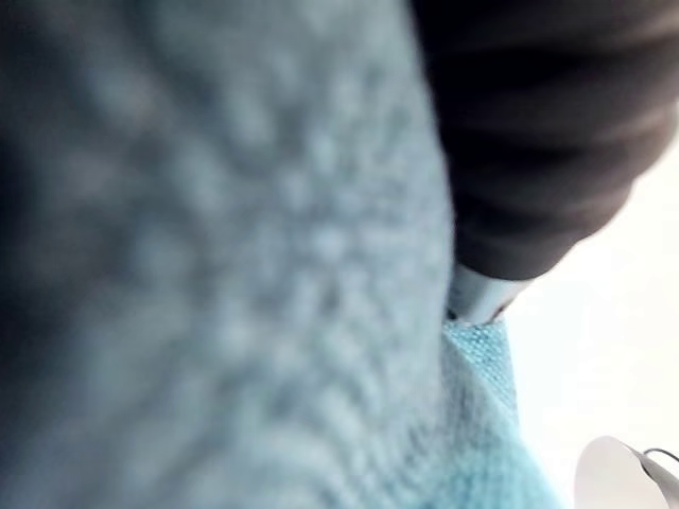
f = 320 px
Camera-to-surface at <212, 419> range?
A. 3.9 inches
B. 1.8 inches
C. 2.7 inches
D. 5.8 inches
C
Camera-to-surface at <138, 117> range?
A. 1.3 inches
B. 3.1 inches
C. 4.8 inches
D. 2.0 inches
A
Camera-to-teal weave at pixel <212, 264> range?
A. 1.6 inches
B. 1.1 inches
A
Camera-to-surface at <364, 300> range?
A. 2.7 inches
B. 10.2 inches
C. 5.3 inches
A
